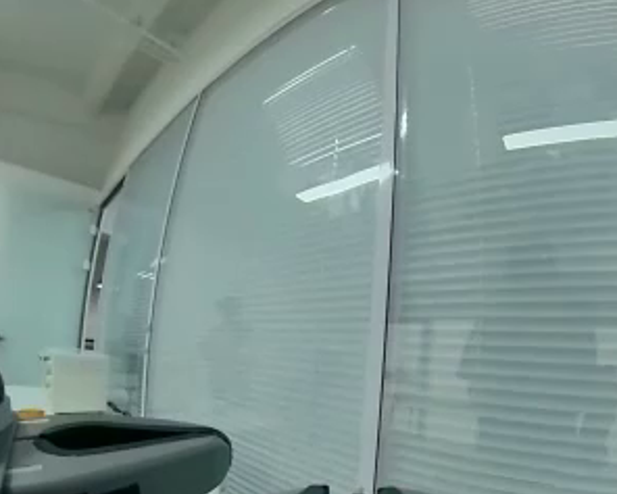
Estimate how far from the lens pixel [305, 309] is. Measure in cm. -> About 66.0 centimeters
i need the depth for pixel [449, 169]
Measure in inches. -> About 21.1 inches
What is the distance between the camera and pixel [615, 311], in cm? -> About 28.9 centimeters
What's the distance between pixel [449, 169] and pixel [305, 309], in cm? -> About 39.2 centimeters
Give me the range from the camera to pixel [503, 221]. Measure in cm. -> About 44.0 centimeters
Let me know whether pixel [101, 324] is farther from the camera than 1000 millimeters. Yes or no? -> Yes
